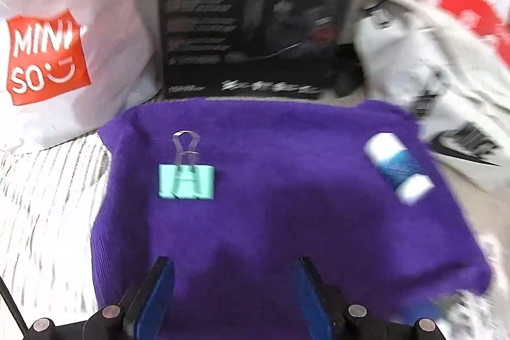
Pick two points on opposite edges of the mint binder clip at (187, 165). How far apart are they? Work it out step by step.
True span ≈ 3.6 cm
Opposite edges: (160, 165), (204, 165)
Span in the image = 204 − 160 = 44 px
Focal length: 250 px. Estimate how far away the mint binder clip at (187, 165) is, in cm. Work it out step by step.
Distance from the camera = focal length × true span / span in the image = 250 × 3.6 / 44 = 20.5 cm
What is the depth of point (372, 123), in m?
0.254
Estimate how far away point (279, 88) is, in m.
0.295
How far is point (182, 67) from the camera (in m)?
0.252
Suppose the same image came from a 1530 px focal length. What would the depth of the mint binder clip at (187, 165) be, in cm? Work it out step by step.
Distance from the camera = focal length × true span / span in the image = 1530 × 3.6 / 44 = 125.2 cm
